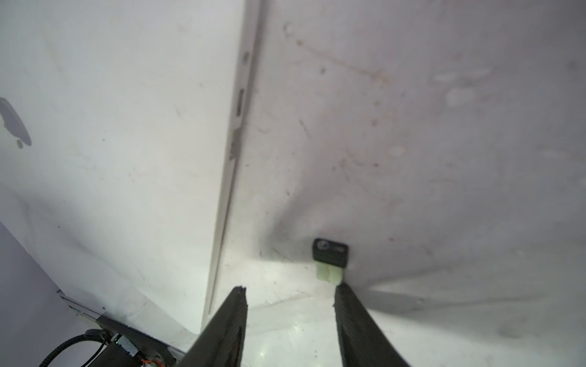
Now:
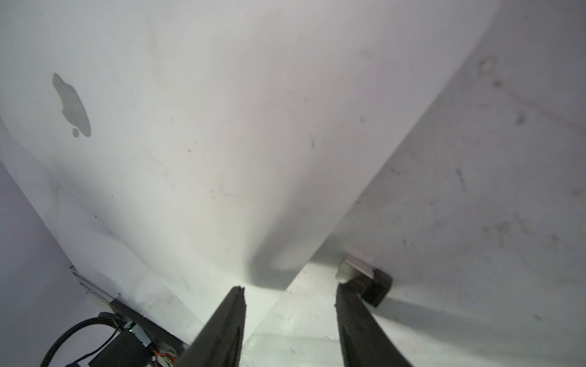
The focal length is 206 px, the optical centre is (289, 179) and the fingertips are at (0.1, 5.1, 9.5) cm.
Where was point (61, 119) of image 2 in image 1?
[6, 133]
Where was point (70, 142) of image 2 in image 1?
[18, 154]
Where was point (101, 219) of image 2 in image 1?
[63, 228]
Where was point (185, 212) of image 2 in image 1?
[119, 202]
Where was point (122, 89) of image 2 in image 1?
[41, 93]
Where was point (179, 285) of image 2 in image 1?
[140, 281]
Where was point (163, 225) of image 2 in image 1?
[109, 221]
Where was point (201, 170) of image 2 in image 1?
[117, 156]
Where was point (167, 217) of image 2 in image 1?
[109, 211]
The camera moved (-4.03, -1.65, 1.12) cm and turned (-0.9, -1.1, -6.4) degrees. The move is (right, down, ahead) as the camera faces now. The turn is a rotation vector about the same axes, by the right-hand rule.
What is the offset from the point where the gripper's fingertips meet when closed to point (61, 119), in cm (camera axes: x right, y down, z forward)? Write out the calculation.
Same point in image 1: (6, 133)
Lens distortion: small
Corrected for the turn = (6, 133) rotated by (0.9, 1.1, 6.4) degrees = (23, 100)
Shift in x = 23 − 61 = -38 px
Pixels from centre = 23 − 289 = -266 px
Depth = (focal length × move right − pixels from centre × move ahead) / shift = (206 × (-4.03) − (-266) × 1.12) / (-38) = (-830.18 − (-297.92)) / (-38) = -532.26 / (-38) = 14.0 cm
Right of the camera ≈ -15.5 cm
Down from the camera ≈ -3.8 cm
From the fingertips = (right, down, depth) − fingertips = (-15.5, -3.8, 14.0) − (0.1, 5.1, 9.5) = (-15.6, -8.9, 4.5) cm
If I closed now, would that point be between the fingertips? no
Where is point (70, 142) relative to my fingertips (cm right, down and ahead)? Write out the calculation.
Same point in image 1: (18, 154)
Lens distortion: small
Corrected for the turn = (18, 154) rotated by (0.9, 1.1, 6.4) degrees = (32, 122)
Shift in x = 32 − 70 = -38 px
Pixels from centre = 32 − 289 = -257 px
Depth = (focal length × move right − pixels from centre × move ahead) / shift = (206 × (-4.03) − (-257) × 1.12) / (-38) = (-830.18 − (-287.84)) / (-38) = -542.34 / (-38) = 14.3 cm
Right of the camera ≈ -15.3 cm
Down from the camera ≈ -2.3 cm
From the fingertips = (right, down, depth) − fingertips = (-15.3, -2.3, 14.3) − (0.1, 5.1, 9.5) = (-15.4, -7.4, 4.8) cm
If I closed now, would that point be between the fingertips? no
